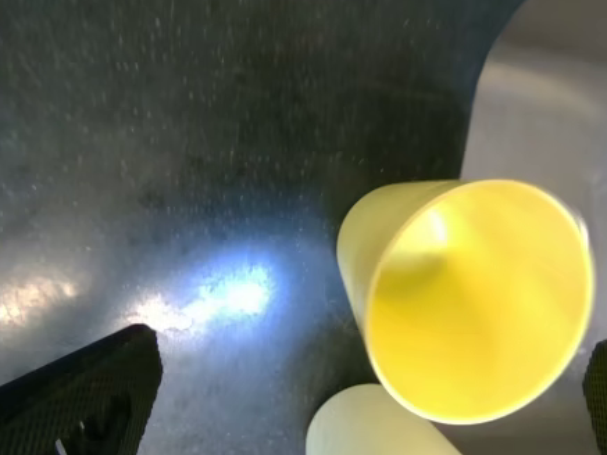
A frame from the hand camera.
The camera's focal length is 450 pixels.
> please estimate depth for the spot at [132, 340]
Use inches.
3.7
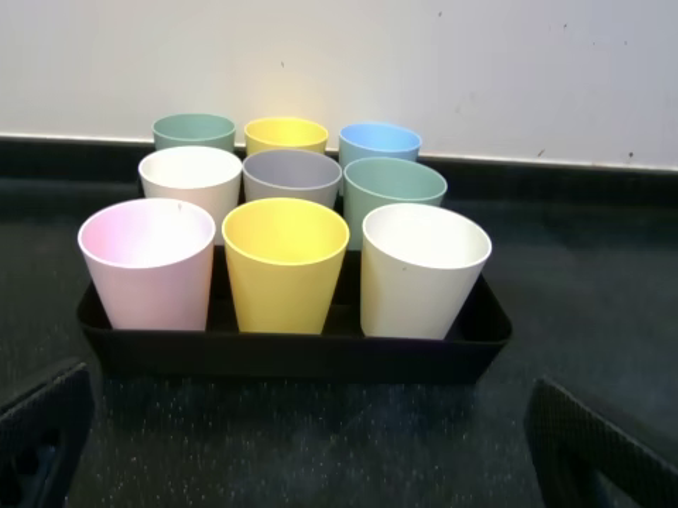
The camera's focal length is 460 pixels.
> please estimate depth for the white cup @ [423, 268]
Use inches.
10.5
